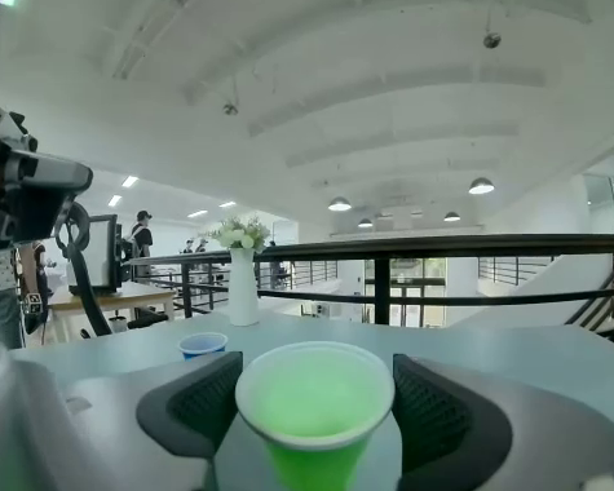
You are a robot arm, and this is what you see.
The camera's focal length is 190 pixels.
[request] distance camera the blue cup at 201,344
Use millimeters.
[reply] about 271 mm
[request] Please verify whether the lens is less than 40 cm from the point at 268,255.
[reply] nope
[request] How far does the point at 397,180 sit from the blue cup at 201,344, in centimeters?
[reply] about 606.9 cm
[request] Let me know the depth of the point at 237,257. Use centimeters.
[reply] about 58.8 cm
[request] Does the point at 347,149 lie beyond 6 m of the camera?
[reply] nope
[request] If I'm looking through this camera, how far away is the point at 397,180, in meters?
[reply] about 5.265 m
